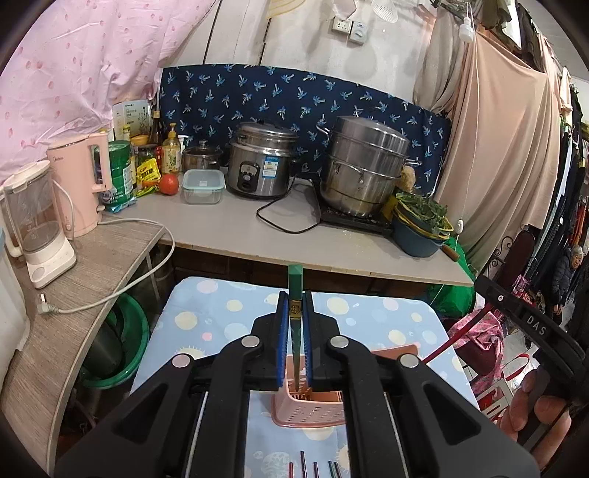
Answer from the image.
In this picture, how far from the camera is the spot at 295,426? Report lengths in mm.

about 255 millimeters

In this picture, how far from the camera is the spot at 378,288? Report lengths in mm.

about 811 millimeters

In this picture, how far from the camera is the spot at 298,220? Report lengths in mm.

about 744 millimeters

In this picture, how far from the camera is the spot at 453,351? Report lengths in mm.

about 415 millimeters

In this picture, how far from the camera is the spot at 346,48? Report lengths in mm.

about 790 millimeters

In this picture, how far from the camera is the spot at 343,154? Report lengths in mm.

about 679 millimeters

